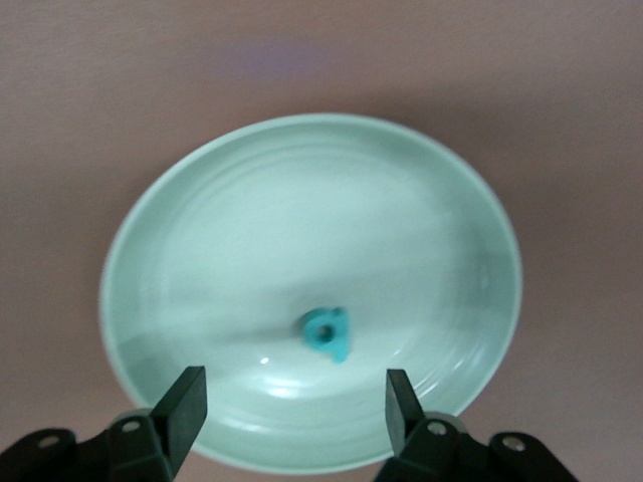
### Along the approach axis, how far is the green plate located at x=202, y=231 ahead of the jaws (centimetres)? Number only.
2.8

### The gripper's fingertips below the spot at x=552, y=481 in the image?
no

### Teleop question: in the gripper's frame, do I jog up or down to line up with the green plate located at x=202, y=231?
up

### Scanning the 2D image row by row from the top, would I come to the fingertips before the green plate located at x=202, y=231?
no

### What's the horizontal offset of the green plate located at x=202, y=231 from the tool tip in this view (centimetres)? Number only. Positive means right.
-4.6

